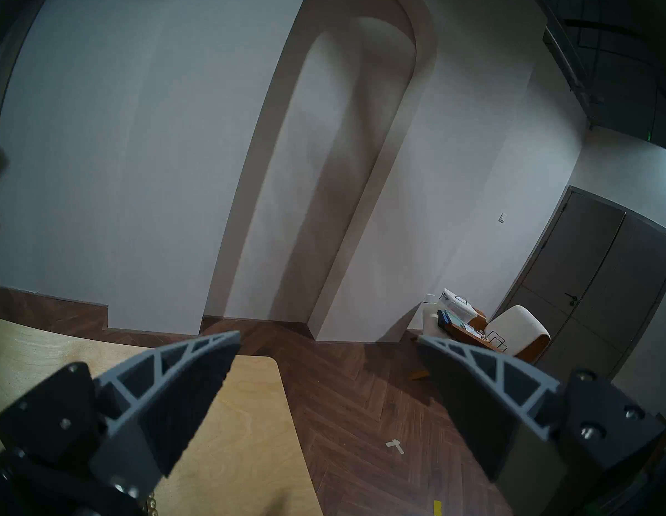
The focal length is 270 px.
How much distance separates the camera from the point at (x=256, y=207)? Estimated at 150.9 centimetres.
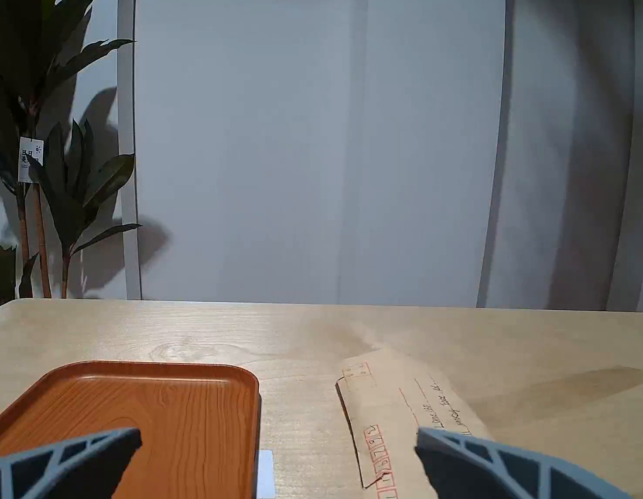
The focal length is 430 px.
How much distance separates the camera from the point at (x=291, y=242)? Estimated at 164.0 centimetres.
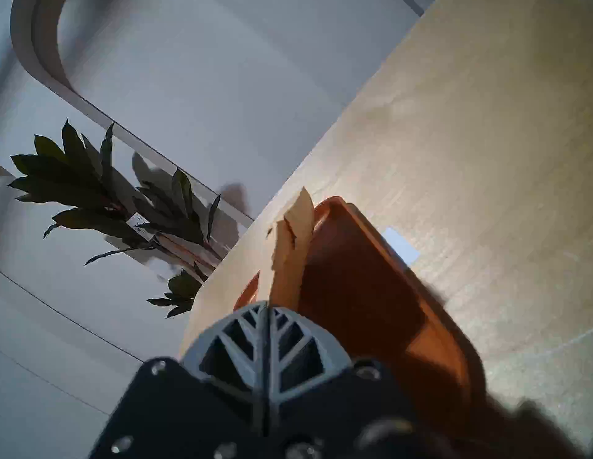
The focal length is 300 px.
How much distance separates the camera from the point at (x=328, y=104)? Estimated at 148.5 centimetres.
